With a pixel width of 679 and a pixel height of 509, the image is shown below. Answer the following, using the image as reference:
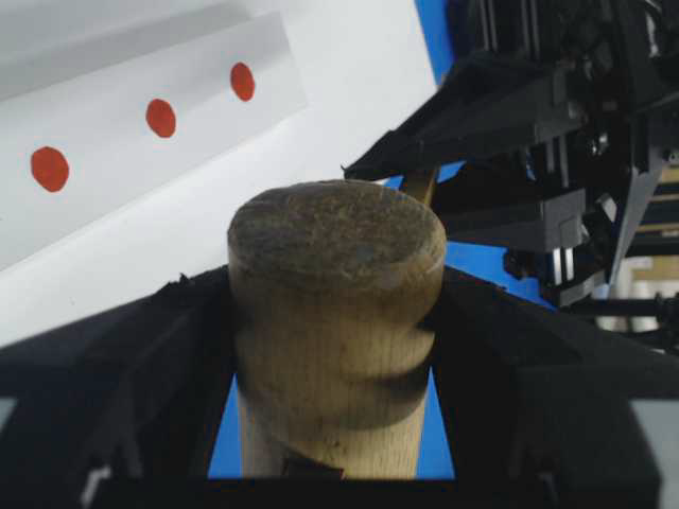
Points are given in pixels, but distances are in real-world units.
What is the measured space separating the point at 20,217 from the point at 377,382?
0.183 m

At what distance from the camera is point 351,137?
0.473 metres

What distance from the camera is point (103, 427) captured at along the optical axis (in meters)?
0.089

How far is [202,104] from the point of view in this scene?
0.330 meters

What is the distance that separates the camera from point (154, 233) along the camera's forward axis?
0.324 metres

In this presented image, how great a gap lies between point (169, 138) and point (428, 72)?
0.322 metres

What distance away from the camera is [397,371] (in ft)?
0.399

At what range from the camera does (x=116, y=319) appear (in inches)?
4.46

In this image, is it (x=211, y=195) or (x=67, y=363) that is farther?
(x=211, y=195)

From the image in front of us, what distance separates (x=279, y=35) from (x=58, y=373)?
321mm

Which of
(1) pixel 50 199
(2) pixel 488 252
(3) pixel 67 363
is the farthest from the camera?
(2) pixel 488 252

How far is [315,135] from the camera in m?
0.437

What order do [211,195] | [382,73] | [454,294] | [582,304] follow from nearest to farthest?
[454,294] < [211,195] < [382,73] < [582,304]

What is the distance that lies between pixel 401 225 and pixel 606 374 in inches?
1.84

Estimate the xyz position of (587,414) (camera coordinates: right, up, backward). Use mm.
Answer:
(32, -20, -84)

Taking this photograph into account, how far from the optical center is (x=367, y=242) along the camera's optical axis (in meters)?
0.118

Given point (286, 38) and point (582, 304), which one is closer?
point (286, 38)

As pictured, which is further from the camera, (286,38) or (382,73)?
(382,73)

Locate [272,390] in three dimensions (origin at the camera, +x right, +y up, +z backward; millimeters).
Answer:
(-10, -26, -124)

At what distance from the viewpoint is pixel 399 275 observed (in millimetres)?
110

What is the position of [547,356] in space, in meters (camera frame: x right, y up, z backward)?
(0.031, -0.015, -0.097)

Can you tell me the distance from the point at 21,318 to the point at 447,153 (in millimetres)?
177

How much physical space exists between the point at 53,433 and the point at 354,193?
0.240ft
